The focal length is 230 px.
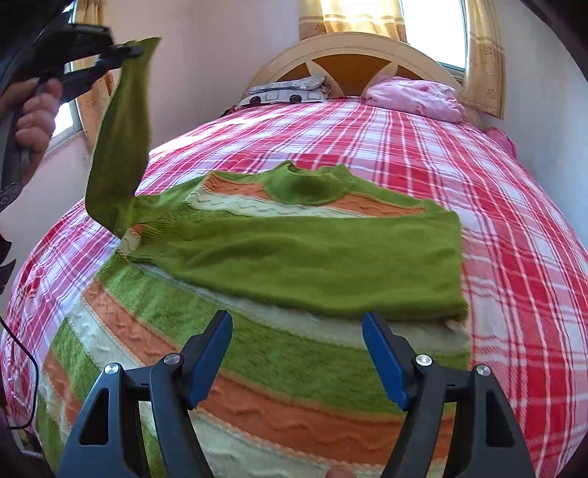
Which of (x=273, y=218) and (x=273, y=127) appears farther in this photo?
(x=273, y=127)

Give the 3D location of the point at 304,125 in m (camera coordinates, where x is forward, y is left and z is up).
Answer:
(0.657, -0.030, 0.417)

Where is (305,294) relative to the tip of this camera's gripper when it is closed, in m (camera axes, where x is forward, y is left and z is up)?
(0.041, -0.006, 0.005)

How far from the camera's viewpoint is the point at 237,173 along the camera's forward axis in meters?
0.371

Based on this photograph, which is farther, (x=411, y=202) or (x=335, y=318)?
(x=411, y=202)

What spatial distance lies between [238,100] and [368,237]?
6.601ft

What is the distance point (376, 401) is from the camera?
0.110 meters

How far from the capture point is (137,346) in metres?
0.149

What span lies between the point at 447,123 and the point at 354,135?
2.370 feet

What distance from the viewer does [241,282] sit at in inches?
7.35

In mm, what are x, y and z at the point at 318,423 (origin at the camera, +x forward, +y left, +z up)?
(105, -14, -101)

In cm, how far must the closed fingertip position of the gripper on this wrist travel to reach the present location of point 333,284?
5.8

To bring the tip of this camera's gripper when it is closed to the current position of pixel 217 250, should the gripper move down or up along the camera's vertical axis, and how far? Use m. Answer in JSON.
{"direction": "up", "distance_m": 0.038}

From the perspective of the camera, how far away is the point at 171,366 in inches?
2.48

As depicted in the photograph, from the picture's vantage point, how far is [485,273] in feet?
0.591

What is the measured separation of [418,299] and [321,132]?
22.29 inches

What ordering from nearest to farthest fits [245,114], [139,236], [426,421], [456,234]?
[426,421], [456,234], [139,236], [245,114]

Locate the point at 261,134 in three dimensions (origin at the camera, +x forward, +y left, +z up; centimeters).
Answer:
(61.3, 10.3, 35.9)

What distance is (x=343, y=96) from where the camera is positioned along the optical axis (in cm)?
131.3

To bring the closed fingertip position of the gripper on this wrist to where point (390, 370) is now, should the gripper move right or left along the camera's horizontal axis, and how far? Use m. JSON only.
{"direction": "right", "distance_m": 0.035}

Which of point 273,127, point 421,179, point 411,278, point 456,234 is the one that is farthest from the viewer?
point 273,127

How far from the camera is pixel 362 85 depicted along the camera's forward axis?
1220 millimetres

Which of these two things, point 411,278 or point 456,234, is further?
point 456,234

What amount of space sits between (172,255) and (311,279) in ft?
0.522

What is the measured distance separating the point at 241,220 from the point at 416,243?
0.193 m

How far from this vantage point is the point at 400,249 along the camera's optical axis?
0.649 feet

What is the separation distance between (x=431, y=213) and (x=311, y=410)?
240 mm
